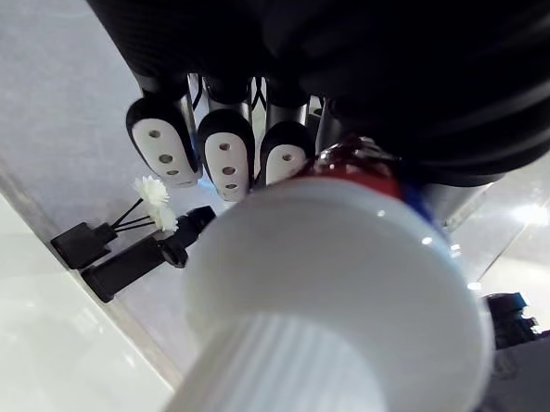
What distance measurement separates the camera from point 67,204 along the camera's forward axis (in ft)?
1.28

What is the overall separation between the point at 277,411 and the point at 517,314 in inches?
2.64

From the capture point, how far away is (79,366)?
0.969 feet

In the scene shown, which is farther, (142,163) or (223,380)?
(142,163)

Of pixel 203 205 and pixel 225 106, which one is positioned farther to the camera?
pixel 203 205

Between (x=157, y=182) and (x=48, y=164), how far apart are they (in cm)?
15.4

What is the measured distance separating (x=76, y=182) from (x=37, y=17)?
214 millimetres

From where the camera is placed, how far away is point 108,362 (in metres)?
0.31

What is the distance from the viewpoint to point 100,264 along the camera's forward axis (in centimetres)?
35.0

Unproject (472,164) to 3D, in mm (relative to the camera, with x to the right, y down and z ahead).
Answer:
(43, -9, 59)

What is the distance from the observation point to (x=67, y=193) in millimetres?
389

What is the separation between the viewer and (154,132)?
0.10m

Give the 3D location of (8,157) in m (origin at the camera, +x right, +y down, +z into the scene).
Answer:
(-0.328, -0.059, 0.363)

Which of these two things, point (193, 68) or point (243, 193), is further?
point (243, 193)

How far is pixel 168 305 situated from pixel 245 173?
1.331 feet

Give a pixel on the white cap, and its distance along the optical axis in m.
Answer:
[339, 323], 0.046 m

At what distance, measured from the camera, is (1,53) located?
1.169ft

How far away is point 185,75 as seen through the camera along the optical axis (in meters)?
0.09
